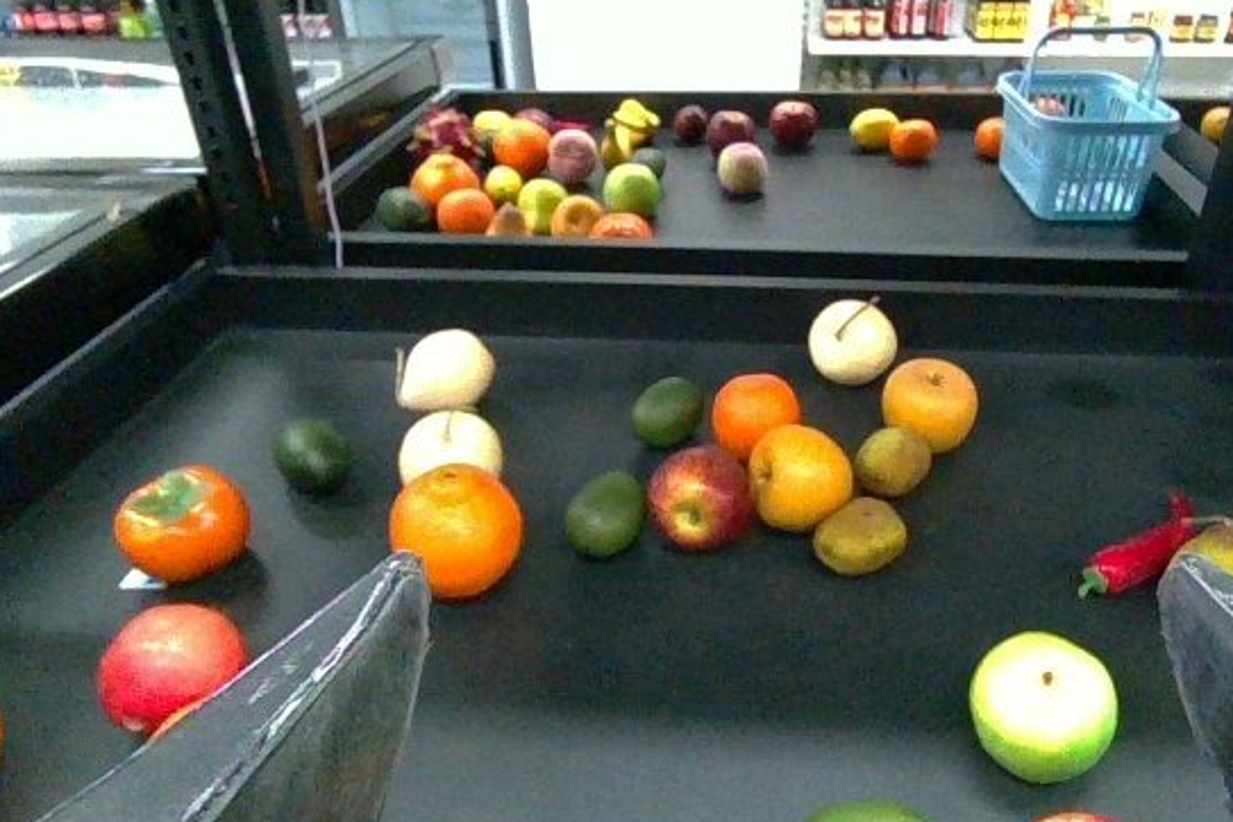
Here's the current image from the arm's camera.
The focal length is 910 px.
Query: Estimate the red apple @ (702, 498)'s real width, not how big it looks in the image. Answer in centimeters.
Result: 8.0
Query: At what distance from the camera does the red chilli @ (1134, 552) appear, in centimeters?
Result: 67.9
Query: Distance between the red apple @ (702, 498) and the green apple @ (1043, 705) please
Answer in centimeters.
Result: 28.3
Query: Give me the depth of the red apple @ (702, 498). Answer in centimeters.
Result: 69.8
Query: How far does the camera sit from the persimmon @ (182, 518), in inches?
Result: 26.4
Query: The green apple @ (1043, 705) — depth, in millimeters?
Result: 524
